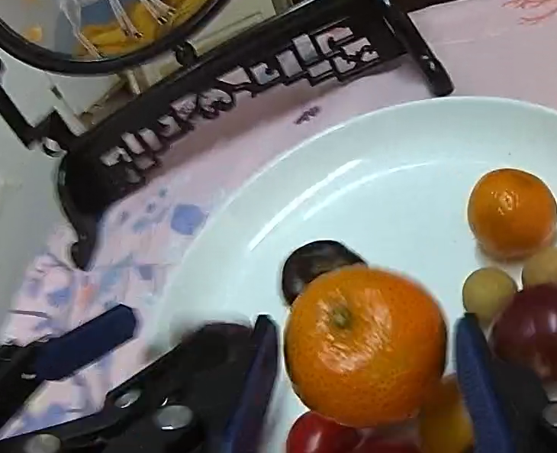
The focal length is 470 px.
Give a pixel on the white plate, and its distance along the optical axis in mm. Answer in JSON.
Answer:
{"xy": [378, 168], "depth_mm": 282}

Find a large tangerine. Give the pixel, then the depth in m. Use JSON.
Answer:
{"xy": [366, 347], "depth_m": 0.110}

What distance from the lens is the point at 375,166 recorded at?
28.4cm

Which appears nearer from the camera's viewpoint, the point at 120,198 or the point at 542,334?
the point at 542,334

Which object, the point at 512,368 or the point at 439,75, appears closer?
the point at 512,368

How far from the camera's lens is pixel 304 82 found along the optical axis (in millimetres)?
469

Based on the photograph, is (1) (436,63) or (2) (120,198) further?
(2) (120,198)

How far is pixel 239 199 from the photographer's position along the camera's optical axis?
30.0cm

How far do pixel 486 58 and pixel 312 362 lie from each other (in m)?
0.325

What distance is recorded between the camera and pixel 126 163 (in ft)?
1.546

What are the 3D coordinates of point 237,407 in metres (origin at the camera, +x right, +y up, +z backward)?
(-0.009, -0.035, -0.087)

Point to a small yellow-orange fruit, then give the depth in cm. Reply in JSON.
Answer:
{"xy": [446, 424], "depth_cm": 13.1}

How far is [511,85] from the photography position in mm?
298

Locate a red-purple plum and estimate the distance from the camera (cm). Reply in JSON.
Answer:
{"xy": [545, 332], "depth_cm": 12.9}

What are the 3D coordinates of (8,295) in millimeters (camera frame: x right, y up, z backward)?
(-770, -193, -1155)

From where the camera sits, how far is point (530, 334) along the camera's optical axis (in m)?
0.132

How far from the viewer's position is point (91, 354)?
206 millimetres

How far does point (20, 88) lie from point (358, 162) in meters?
1.280

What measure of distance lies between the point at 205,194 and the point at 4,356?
24.3cm

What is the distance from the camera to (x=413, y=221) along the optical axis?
247 millimetres
